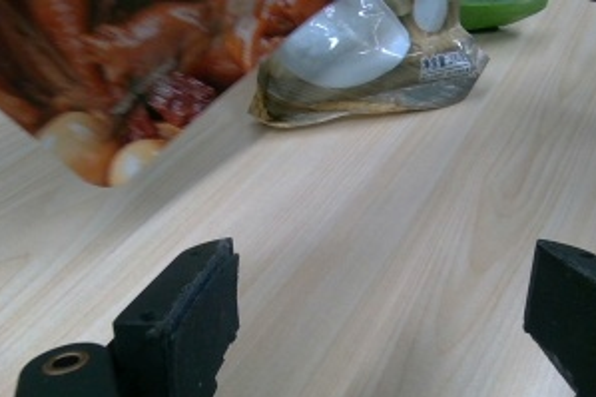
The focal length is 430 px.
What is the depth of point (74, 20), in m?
0.15
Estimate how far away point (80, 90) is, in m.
0.16
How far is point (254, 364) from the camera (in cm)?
16.2
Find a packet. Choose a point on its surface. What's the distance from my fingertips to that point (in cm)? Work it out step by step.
Where the fingertips would meet: at (381, 268), depth ≈ 11.4 cm
Packet: at (381, 56), depth ≈ 23.7 cm
Ahead = object depth - fingertip depth = 23.7 - 11.4 = 12.3 cm
Right of the fingertips ≈ 1.1 cm
Down from the fingertips ≈ -10.8 cm
Total distance = sqrt(ahead^2 + right^2 + down^2) = sqrt(12.3^2 + 1.1^2 + (-10.8)^2) = 16.4 cm
